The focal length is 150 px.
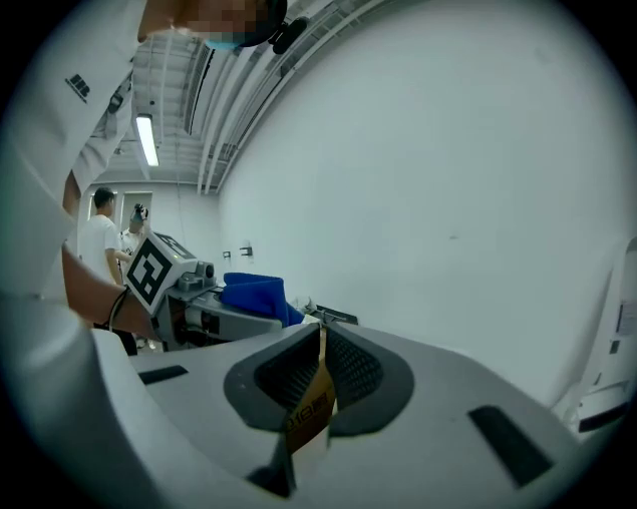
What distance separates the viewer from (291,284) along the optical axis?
3.697 ft

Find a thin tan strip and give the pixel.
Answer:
(310, 405)

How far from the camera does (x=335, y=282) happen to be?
807 mm

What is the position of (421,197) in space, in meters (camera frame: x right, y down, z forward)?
(0.377, -0.206, 0.469)

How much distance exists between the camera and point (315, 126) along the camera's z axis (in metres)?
0.81

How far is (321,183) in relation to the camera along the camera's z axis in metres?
0.82

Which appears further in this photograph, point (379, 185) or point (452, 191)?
point (379, 185)

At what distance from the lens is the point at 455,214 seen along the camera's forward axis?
0.39 m

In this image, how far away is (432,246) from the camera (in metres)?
0.46

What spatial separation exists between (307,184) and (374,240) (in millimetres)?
571

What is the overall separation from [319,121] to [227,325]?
1.12 m

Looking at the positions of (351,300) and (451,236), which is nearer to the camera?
(451,236)

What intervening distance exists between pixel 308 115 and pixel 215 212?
3683 millimetres

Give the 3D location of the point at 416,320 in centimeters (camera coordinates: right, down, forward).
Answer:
(38.3, 25.9, 50.6)

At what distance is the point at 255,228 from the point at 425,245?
155.8 centimetres

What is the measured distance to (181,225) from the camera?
2.90 metres

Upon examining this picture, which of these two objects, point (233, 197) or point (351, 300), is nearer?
point (351, 300)

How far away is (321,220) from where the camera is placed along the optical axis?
33.31 inches
